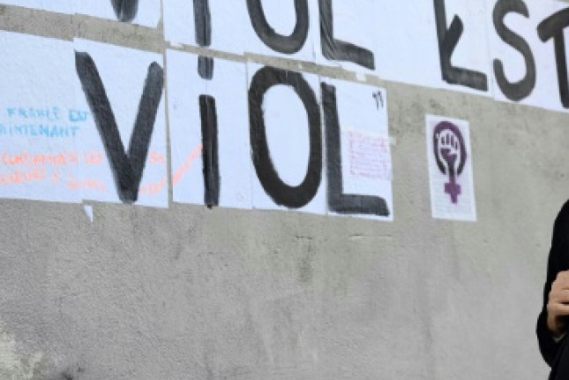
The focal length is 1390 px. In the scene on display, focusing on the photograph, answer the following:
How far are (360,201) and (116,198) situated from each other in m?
1.06

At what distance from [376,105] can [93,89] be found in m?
1.24

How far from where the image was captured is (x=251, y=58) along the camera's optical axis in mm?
4459

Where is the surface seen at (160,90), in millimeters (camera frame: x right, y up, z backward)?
(-372, 297, -4149)

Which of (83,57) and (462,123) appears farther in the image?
(462,123)

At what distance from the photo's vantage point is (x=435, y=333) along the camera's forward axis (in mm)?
4923

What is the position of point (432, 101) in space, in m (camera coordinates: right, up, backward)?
(0.54, 0.32, -5.09)

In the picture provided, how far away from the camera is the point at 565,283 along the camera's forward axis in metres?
3.07

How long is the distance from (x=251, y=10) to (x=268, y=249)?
0.78m

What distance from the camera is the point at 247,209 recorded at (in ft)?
14.2

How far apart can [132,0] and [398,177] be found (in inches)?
49.2

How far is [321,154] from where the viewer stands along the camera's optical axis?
15.1ft

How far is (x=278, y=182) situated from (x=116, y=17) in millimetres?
772

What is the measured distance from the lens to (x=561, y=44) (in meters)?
5.76

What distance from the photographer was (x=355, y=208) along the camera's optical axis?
471 cm

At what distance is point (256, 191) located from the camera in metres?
4.38

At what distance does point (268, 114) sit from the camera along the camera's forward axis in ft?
14.6

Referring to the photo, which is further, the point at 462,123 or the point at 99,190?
the point at 462,123

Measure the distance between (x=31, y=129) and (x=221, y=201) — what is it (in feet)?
2.37

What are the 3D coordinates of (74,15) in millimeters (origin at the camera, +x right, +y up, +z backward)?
(-601, 499, -3965)
